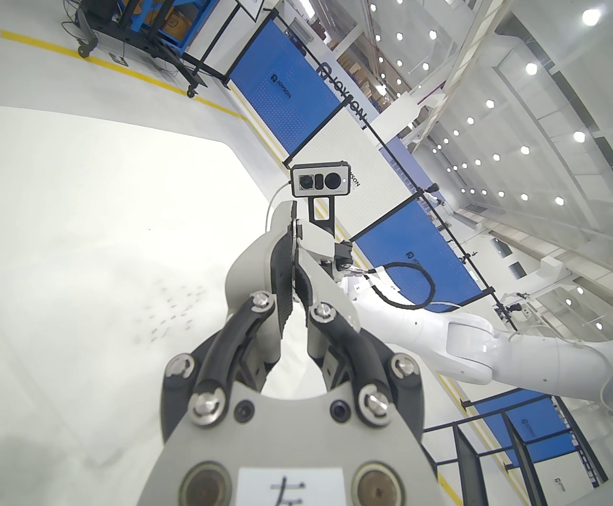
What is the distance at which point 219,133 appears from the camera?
228.1 cm

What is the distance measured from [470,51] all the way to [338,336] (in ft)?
16.837

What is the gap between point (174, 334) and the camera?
29.2 centimetres

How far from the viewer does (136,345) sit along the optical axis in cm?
25.2

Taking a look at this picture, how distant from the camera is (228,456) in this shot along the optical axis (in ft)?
0.169

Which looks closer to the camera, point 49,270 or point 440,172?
point 49,270

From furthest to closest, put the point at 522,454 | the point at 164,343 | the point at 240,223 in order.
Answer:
the point at 522,454 → the point at 240,223 → the point at 164,343

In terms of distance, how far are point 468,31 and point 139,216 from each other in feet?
16.922

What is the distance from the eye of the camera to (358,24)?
4.764 metres

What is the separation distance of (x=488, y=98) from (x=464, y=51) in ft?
3.891

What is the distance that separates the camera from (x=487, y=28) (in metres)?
2.820

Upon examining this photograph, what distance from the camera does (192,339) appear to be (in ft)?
1.006

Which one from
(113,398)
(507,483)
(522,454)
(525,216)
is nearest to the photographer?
(113,398)

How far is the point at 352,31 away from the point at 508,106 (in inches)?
142.30

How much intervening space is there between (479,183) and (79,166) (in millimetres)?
7350

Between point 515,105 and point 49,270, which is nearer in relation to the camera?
point 49,270

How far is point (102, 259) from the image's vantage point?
0.271 metres

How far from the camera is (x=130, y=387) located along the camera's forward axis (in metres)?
0.229

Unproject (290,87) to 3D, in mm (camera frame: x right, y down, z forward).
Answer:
(-94, -2149, 2897)

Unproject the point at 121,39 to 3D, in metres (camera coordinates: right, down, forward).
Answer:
(-1.406, -1.708, 1.640)

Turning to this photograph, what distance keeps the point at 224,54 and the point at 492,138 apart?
17.314 ft

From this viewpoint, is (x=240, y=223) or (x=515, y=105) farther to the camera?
(x=515, y=105)

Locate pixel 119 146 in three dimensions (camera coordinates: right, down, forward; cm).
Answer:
(-30.7, -18.5, 37.9)
